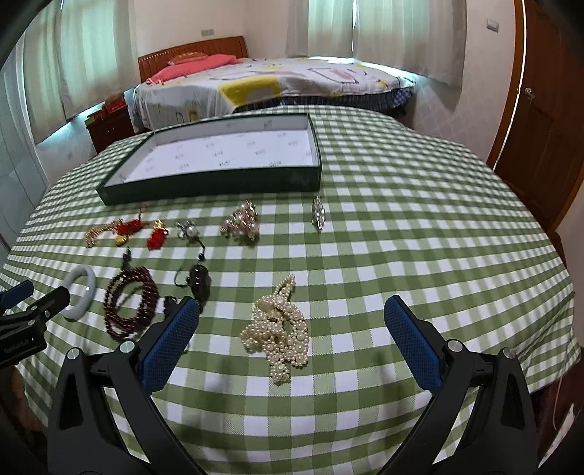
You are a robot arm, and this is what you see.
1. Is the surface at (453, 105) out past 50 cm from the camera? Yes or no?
Yes.
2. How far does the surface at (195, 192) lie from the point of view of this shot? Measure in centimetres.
About 25.9 cm.
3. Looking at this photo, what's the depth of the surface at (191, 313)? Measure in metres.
About 0.099 m.
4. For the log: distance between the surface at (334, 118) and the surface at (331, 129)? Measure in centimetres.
About 5.8 cm.
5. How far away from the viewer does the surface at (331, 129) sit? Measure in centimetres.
About 40.4 cm.
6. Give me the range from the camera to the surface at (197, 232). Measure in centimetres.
About 21.3 cm.
